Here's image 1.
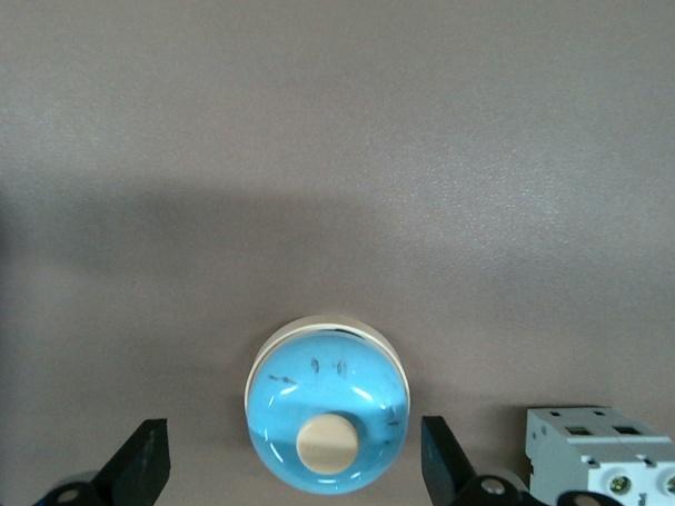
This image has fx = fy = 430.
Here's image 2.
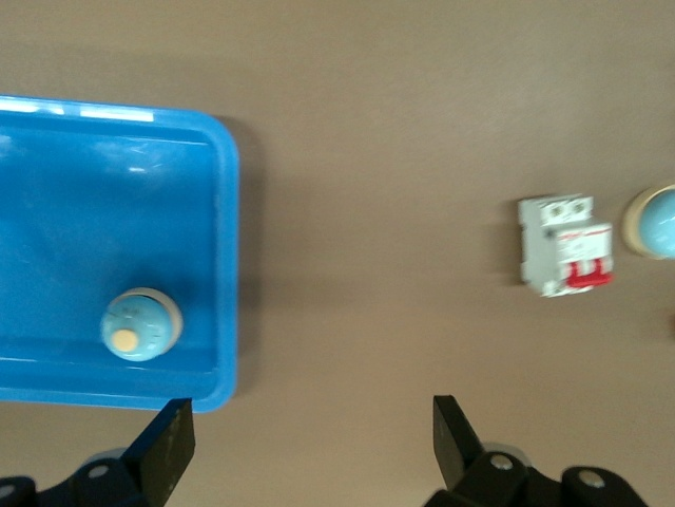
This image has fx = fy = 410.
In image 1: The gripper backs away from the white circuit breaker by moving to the left.
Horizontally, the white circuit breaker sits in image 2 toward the right.
